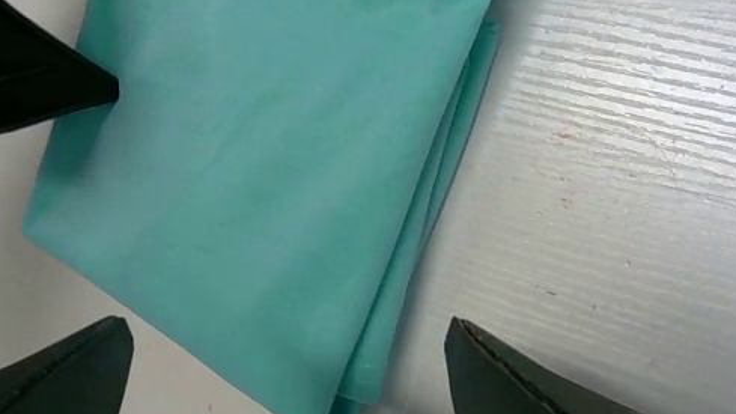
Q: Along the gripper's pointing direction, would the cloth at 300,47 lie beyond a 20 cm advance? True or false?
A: false
